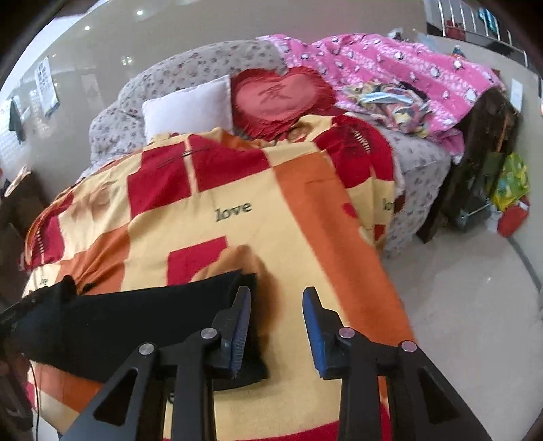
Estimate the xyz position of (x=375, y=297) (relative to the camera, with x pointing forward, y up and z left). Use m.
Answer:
(0.188, -0.057, -0.104)

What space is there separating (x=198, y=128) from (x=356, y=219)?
69.5 centimetres

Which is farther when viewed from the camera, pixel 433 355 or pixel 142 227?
pixel 433 355

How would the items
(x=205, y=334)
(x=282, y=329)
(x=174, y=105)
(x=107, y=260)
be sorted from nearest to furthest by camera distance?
(x=205, y=334) < (x=282, y=329) < (x=107, y=260) < (x=174, y=105)

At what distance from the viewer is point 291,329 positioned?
180 mm

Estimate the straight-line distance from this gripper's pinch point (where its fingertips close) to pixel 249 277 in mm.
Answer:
86

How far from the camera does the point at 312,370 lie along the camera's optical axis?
0.497 ft

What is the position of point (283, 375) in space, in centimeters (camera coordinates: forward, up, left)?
(15.3, -11.6, -0.9)

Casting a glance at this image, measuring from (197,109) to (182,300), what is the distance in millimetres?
771

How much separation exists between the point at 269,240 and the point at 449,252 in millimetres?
1074

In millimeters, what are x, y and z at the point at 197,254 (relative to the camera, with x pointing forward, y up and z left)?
(260, -19, 98)

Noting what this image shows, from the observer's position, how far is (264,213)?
290mm

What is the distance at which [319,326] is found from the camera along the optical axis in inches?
3.25

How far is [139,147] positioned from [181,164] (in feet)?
2.196

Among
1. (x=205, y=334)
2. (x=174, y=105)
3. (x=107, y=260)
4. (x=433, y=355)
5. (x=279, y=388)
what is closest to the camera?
(x=205, y=334)

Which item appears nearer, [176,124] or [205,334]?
[205,334]

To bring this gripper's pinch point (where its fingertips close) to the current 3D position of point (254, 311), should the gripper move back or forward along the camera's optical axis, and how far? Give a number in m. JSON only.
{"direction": "forward", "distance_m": 0.068}

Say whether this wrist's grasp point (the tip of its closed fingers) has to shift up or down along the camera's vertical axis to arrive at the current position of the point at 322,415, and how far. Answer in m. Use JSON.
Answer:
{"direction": "down", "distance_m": 0.106}

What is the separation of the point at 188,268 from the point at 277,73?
3.125 ft

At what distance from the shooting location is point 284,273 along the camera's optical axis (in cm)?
22.3

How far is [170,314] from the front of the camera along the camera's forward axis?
7.39 inches

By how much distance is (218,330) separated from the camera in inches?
3.33

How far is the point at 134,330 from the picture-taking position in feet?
0.593

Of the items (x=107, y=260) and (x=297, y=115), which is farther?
(x=297, y=115)

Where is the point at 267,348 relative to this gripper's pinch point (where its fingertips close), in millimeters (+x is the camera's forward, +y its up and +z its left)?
(43, -61, 6)

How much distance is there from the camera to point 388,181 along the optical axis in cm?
41.4

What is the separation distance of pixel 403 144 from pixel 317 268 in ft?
1.657
